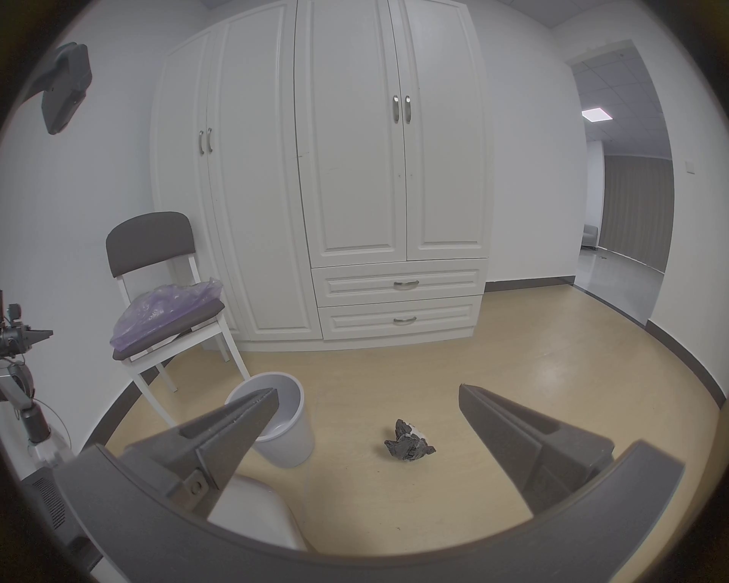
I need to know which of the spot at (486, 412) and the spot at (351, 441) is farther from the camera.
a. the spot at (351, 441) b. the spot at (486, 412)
a. the spot at (351, 441)

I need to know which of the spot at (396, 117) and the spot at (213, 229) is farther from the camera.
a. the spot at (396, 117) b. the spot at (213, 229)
b. the spot at (213, 229)

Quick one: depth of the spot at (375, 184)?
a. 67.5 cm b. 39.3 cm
a. 67.5 cm

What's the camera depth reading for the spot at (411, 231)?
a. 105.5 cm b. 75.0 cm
b. 75.0 cm

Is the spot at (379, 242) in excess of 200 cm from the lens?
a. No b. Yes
a. No

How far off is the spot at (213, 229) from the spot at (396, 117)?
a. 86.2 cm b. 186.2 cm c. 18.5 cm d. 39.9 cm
a. 86.2 cm

